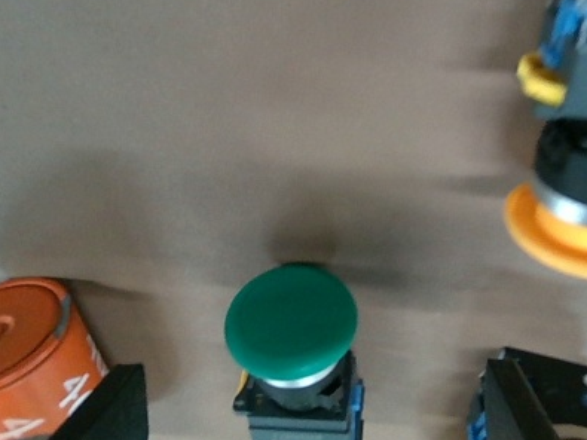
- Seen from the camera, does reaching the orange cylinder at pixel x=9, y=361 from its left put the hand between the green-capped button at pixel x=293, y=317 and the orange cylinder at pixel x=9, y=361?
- no
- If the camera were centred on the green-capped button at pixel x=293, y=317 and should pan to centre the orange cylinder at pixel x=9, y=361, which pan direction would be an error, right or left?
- right
